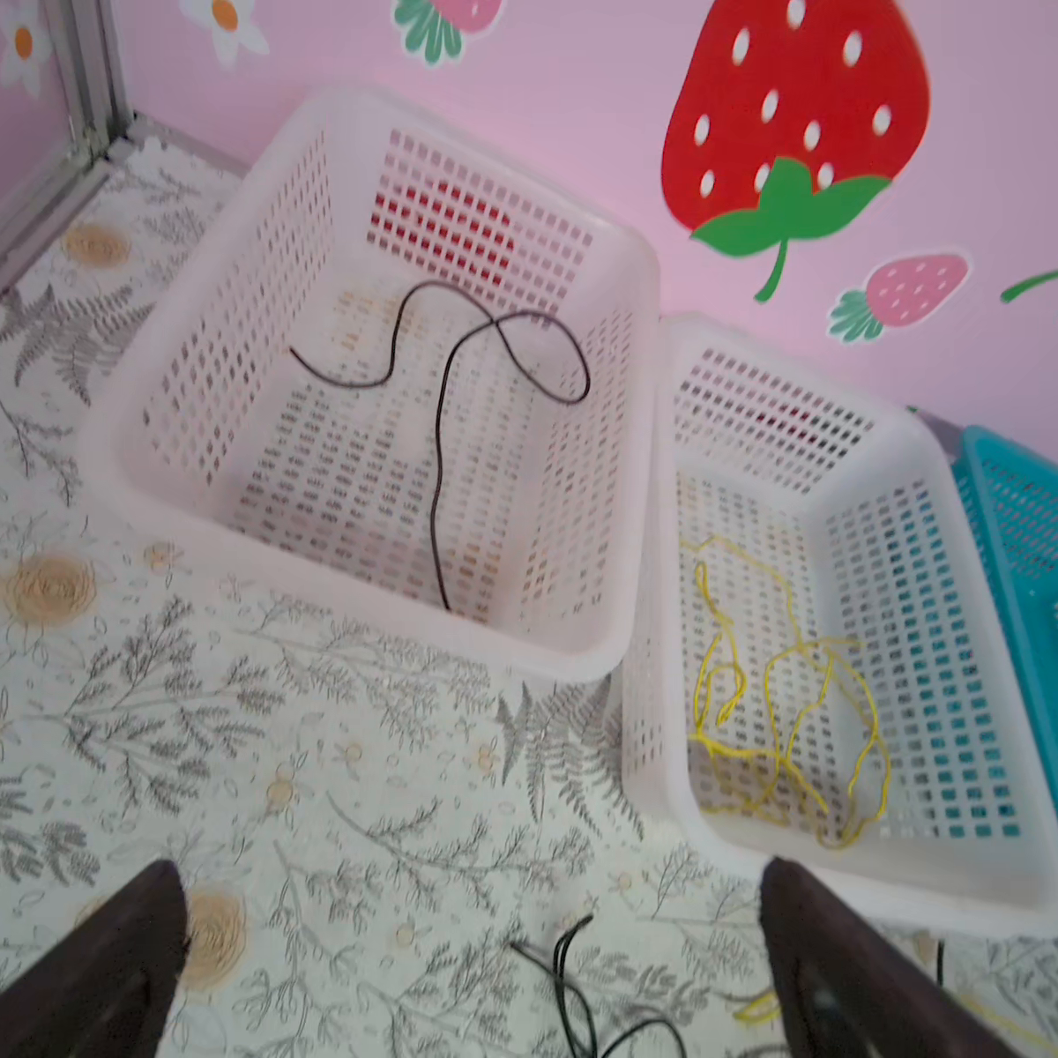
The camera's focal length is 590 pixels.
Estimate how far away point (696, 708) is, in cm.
40.6
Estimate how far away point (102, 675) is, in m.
0.31
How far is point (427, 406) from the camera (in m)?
0.44
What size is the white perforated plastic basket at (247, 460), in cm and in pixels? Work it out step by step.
Real span ≈ 26.4 cm
Opposite edges: (172, 286), (648, 458)
Apparent span = √((648 − 172)² + (458 − 286)²) = 506 px
